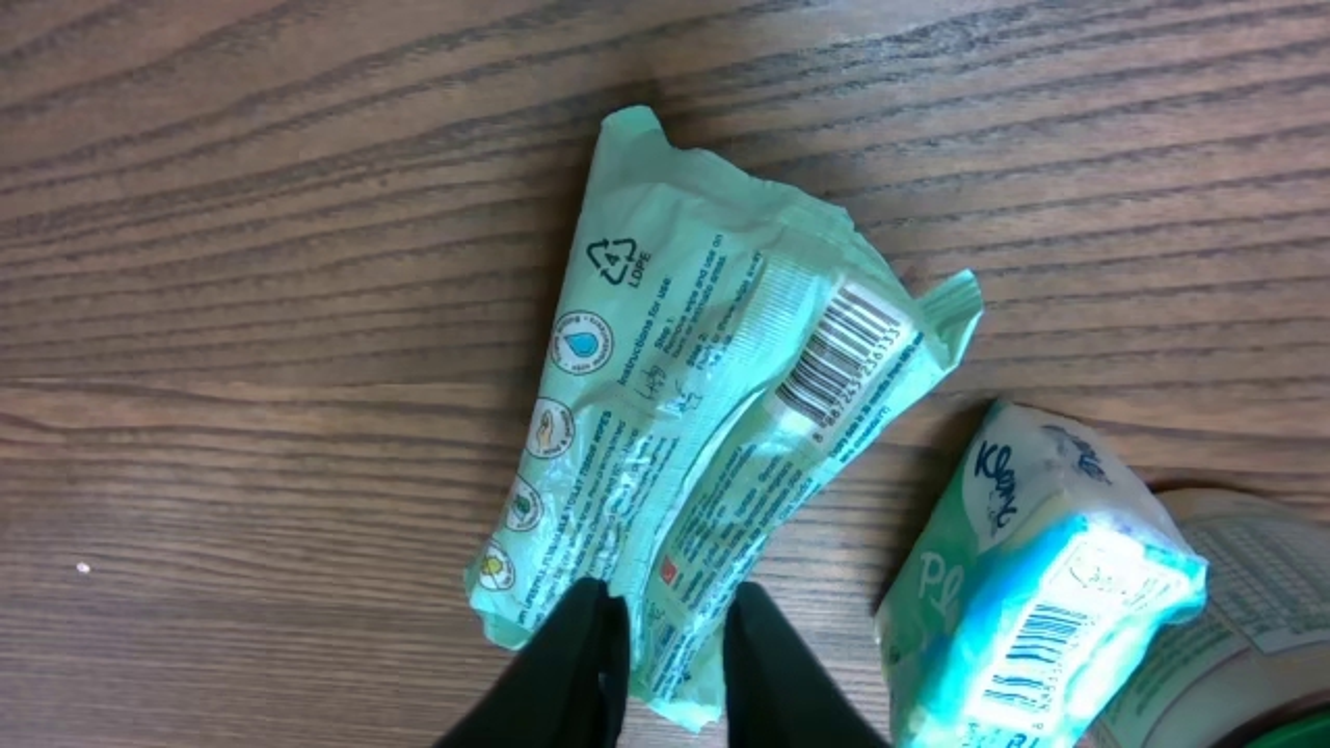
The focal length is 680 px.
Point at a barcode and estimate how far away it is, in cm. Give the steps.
Pixel: (819, 387)
Endpoints: (804, 414), (873, 303)
Size in the image = √((873 − 804)² + (414 − 303)²) = 131 px
Physical size ≈ 2.4 cm
Distance from the camera = focal length × physical size / size in the image = 680 × 2.4 / 131 = 12.5 cm
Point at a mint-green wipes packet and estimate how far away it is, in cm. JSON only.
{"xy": [1050, 572], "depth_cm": 11.6}
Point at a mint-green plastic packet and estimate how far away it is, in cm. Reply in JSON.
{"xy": [745, 341], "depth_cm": 12.6}
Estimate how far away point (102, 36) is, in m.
0.144
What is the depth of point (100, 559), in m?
0.203
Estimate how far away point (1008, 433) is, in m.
0.145
